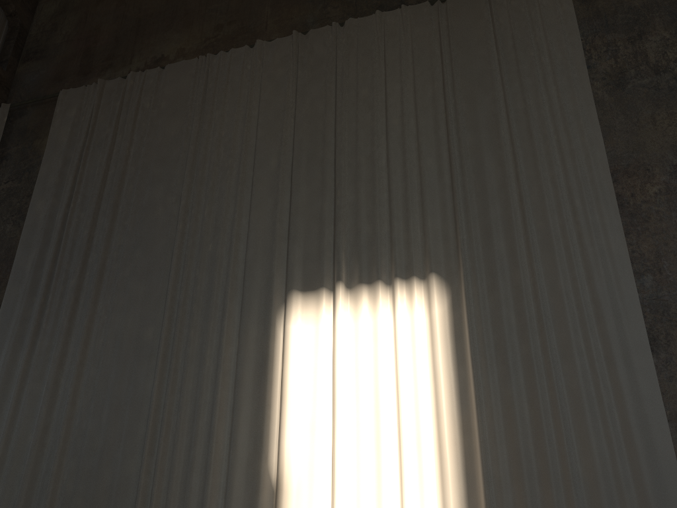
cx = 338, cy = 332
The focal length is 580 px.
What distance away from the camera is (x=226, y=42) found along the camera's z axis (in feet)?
29.5

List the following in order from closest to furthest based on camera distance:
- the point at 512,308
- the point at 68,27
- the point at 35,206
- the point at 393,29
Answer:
the point at 512,308, the point at 393,29, the point at 35,206, the point at 68,27

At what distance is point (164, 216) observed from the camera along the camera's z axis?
763 centimetres

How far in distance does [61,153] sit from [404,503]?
285 inches

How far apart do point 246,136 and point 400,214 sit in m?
2.60

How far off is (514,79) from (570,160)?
55.2 inches

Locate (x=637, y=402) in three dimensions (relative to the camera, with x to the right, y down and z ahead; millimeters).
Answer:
(2655, 620, 5156)

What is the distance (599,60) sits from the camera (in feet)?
22.7

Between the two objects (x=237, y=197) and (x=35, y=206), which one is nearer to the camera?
(x=237, y=197)

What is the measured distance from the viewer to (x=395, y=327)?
610 centimetres

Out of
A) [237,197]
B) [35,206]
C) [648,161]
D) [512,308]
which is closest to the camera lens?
[512,308]

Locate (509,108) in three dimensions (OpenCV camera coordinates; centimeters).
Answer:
(199, -261, 675)

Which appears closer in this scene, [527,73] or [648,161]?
[648,161]

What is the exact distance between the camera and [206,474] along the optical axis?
19.6 feet

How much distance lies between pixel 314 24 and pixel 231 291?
178 inches

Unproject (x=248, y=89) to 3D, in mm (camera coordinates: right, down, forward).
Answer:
(-1251, -3392, 8114)

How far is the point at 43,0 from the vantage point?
36.0 ft

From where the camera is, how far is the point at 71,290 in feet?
24.7

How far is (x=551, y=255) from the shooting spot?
5.94 metres

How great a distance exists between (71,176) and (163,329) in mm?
3259

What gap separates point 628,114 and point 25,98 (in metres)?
9.33

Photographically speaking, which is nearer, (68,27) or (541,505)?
(541,505)

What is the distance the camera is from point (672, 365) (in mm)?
5357
